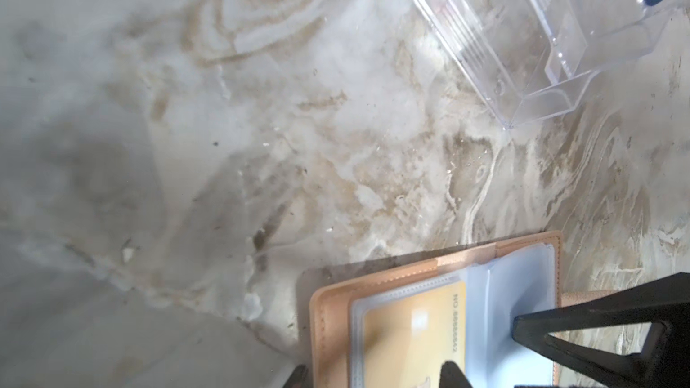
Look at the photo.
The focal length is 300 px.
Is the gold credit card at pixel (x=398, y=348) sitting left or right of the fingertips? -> right
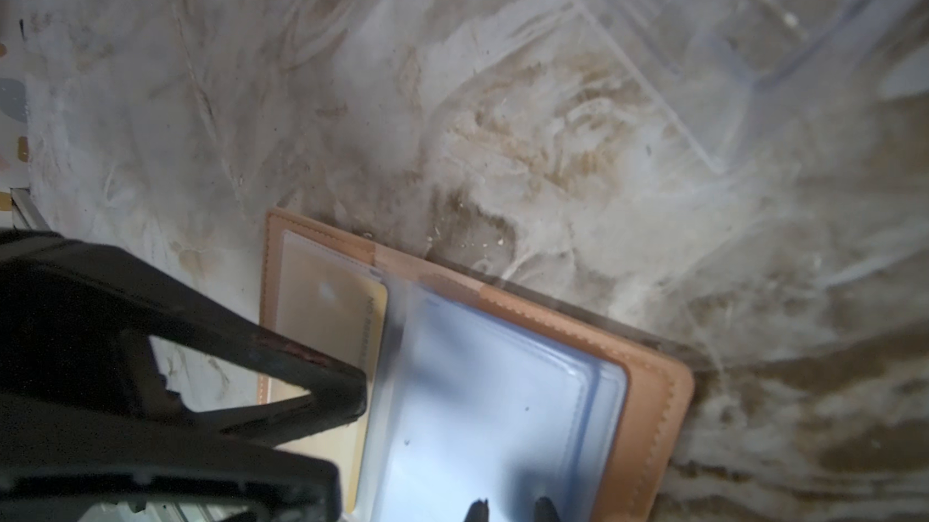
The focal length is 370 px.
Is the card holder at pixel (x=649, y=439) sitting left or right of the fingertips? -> right
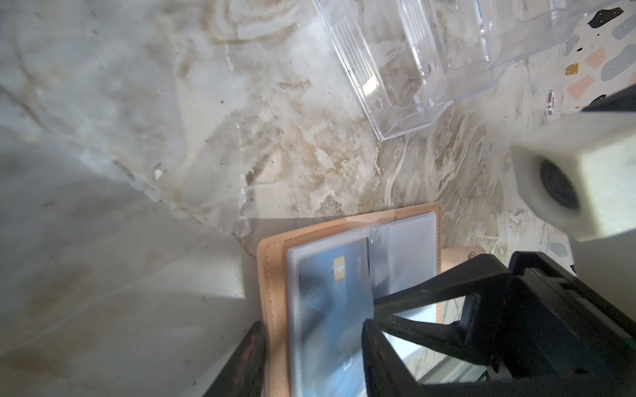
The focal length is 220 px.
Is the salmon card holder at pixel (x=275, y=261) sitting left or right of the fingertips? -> left
